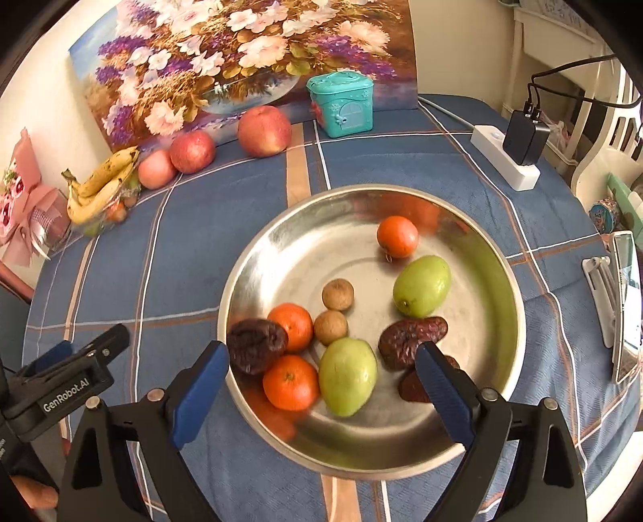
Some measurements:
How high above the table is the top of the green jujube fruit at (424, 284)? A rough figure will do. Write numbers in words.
three centimetres

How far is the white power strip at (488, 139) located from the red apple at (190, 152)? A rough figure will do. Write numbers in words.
forty-three centimetres

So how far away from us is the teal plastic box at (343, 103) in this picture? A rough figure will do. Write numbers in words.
twenty-seven centimetres

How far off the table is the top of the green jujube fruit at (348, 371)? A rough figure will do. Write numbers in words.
three centimetres

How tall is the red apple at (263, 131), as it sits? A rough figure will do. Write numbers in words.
six centimetres

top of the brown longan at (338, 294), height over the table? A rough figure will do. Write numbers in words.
two centimetres

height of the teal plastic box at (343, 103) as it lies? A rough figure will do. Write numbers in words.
eight centimetres

